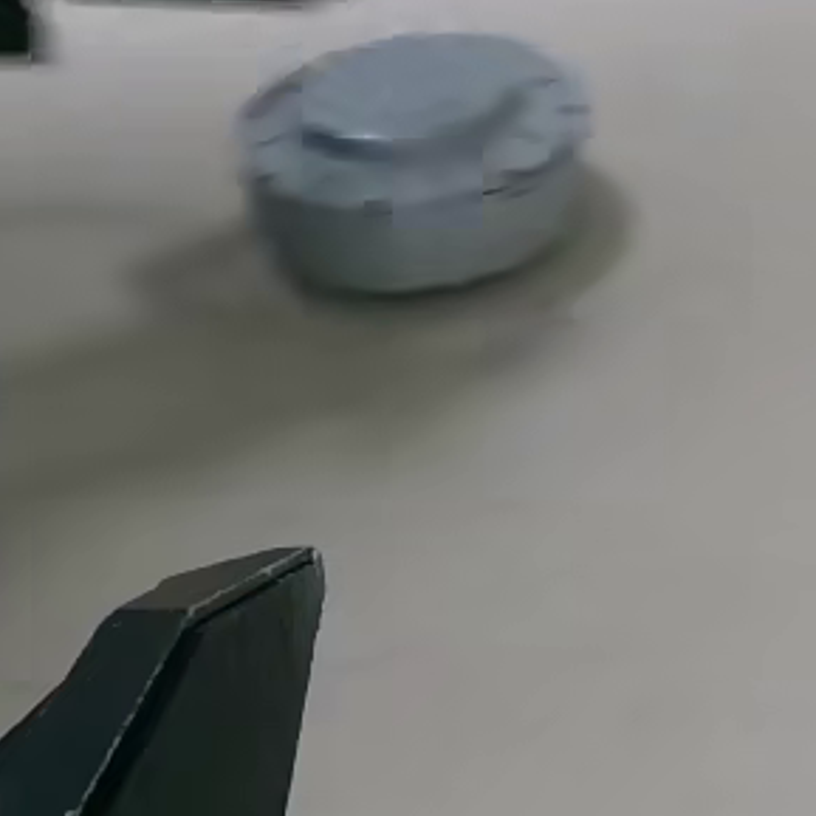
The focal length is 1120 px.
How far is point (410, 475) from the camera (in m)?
0.231
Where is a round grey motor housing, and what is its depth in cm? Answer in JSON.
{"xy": [413, 159], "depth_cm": 26.7}
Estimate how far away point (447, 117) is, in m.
0.270
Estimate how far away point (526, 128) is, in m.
0.275
